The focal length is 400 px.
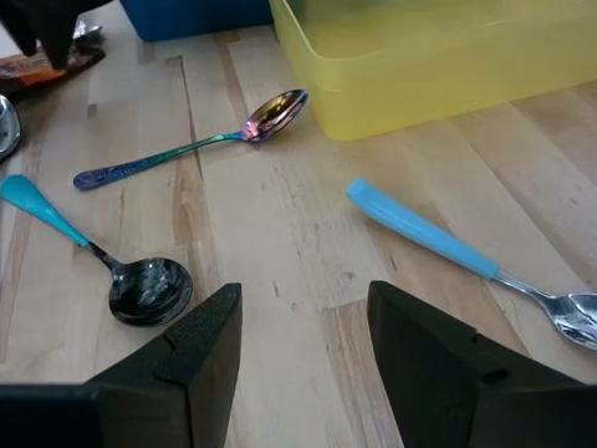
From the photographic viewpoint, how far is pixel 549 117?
0.282 m

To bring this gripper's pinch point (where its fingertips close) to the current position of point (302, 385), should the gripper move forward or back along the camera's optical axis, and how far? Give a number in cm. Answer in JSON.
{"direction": "forward", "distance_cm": 7.4}

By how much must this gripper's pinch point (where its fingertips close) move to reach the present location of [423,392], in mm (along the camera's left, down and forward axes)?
(-21, 12, -33)

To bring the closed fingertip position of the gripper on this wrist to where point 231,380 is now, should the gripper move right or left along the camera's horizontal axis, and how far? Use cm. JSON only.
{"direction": "left", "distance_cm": 1.7}

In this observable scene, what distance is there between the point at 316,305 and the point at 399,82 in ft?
0.474

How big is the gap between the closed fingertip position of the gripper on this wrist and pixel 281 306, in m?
0.102

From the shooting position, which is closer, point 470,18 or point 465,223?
point 465,223

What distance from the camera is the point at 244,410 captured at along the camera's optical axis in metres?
0.178

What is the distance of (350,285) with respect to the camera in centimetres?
21.4

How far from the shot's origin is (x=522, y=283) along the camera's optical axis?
0.672 ft

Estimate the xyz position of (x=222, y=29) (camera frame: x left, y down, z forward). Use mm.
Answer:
(76, -191, 391)

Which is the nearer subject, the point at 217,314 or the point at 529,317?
the point at 217,314

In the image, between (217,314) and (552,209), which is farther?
(552,209)

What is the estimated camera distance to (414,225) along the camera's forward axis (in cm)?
22.2

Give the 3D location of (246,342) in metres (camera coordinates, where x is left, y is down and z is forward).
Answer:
(0.026, 0.059, 0.197)

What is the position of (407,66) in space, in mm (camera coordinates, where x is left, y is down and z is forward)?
(-63, -92, 241)

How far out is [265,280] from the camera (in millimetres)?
218

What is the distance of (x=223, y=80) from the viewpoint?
0.341 m

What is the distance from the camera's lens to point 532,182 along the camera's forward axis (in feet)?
0.814

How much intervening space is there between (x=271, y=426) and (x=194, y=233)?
0.119 metres

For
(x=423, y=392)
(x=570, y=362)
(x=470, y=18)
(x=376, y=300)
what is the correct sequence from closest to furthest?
(x=423, y=392)
(x=376, y=300)
(x=570, y=362)
(x=470, y=18)

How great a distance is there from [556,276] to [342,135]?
148mm

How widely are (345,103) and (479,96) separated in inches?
3.82

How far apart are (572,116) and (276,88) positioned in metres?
0.209

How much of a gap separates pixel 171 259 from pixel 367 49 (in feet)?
0.815

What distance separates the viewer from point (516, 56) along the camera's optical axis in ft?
0.850

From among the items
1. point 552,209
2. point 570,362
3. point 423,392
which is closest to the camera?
point 423,392
